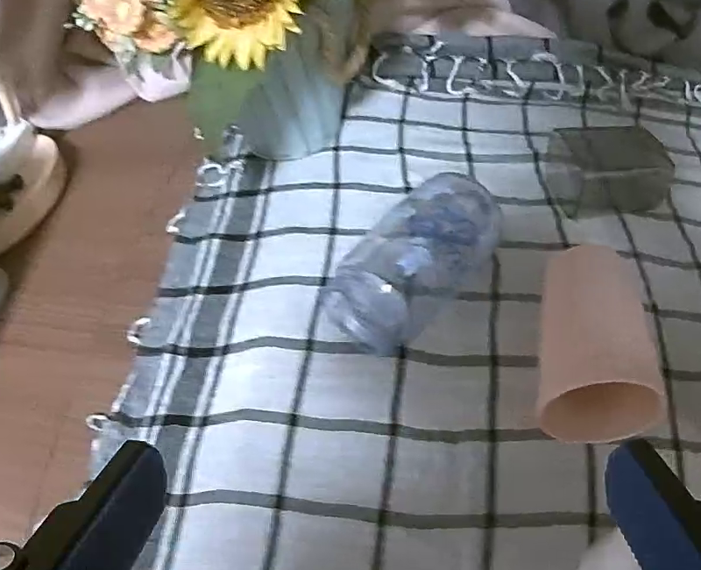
(1) Relative to the camera, is the surface at <506, 470> farther off than the surface at <492, 84>?
Solution: No.
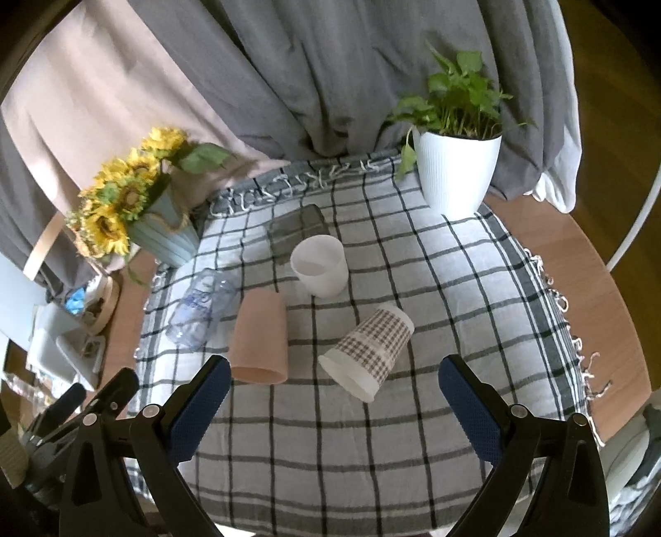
(2) Relative to the camera, is the surface at <296, 347> farther off than the surface at <343, 454>?
Solution: Yes.
